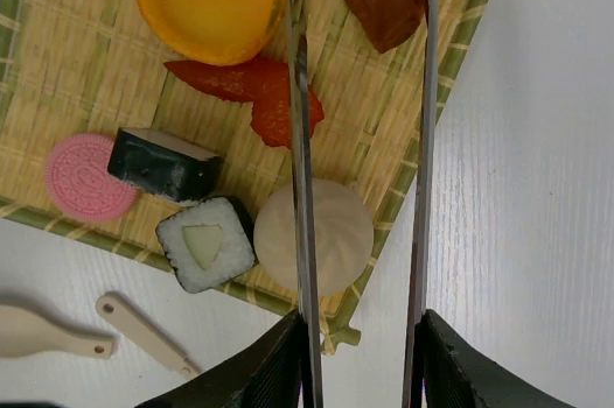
Q: How far must the fingertips go to be at the orange round, in centimetres? Reply in plain English.
A: Measured from the fingertips, the orange round is 14.8 centimeters away.
Q: In the approach direction, what's the distance between the fingertips and the pink disc, in centimetres? Reply in plain English.
A: Counting only the direction the gripper points, the pink disc is ahead of the jaw tips by 9.0 centimeters.
Q: In which direction and by how much should the end effector translate sideways to align with the pink disc, in centimetres? Reply in plain English.
A: Measured left/right from the fingertips, the pink disc sits 13.9 centimeters to the left.
